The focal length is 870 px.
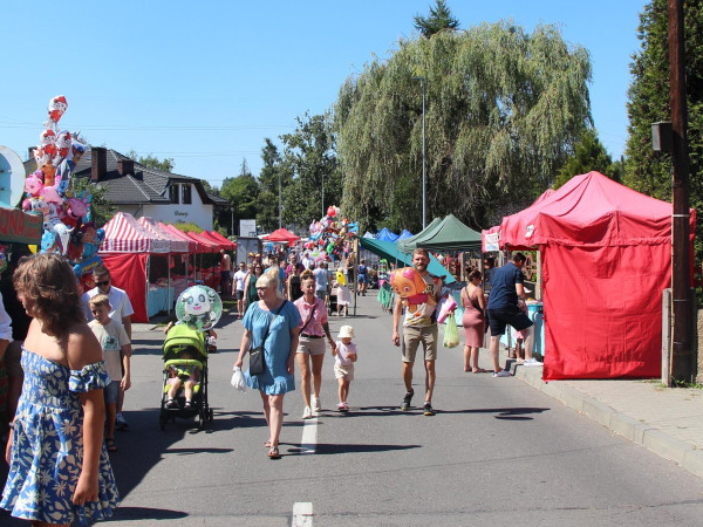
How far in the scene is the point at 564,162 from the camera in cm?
3374

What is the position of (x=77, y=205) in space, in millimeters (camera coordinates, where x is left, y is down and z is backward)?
(3872, -822, -12159)

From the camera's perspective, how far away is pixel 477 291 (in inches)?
527

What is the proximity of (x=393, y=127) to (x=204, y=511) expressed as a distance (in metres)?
31.2

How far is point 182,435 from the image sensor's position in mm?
9199

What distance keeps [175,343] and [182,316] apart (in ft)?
1.39

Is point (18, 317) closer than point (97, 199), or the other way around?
point (18, 317)

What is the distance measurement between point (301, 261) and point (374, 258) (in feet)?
73.9

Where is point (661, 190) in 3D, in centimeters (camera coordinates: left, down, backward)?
(-625, -148, -1757)

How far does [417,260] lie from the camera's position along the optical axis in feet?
34.3

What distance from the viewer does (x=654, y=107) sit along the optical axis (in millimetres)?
16173

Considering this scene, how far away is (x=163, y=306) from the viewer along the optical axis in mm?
26306

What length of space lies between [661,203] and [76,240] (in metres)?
8.51

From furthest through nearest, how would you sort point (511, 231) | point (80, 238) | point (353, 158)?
point (353, 158) → point (511, 231) → point (80, 238)

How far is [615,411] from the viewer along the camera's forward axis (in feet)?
31.7

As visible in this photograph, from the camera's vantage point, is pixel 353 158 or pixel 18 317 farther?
pixel 353 158

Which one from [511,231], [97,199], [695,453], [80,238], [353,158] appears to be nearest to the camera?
[695,453]

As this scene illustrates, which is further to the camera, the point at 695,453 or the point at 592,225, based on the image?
the point at 592,225

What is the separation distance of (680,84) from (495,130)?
23.8 meters

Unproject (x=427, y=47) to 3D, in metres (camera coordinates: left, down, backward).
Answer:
(-3.12, -8.94, -35.78)

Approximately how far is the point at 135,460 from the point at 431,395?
12.5ft

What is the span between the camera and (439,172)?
3674 centimetres

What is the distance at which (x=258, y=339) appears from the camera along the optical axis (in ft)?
26.1
